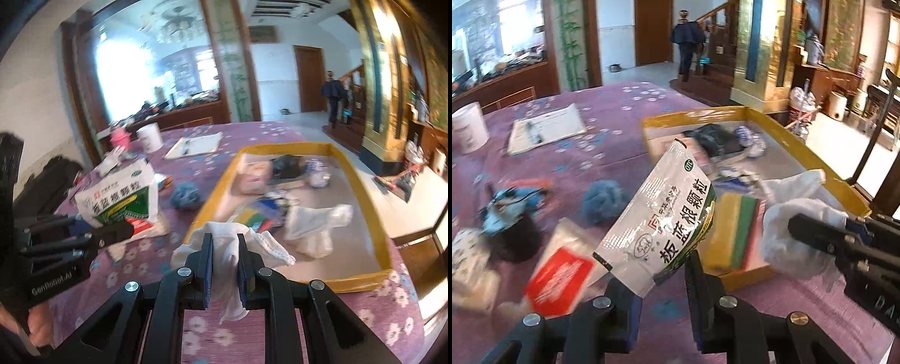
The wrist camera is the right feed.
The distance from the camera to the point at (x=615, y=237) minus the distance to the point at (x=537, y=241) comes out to -0.15 metres.
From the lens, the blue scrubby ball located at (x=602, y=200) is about 0.25 metres away.
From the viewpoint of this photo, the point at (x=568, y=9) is 0.96 metres away.
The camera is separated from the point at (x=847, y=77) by 3.01 metres.
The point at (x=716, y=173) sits 0.32 metres from the camera.
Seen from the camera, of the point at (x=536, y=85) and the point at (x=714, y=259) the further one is the point at (x=536, y=85).
